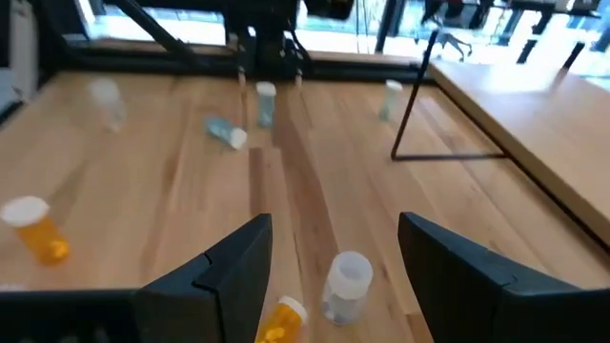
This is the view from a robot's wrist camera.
From the end effector fingertips to the orange bottle at pixel (277,320) it is 168 millimetres.
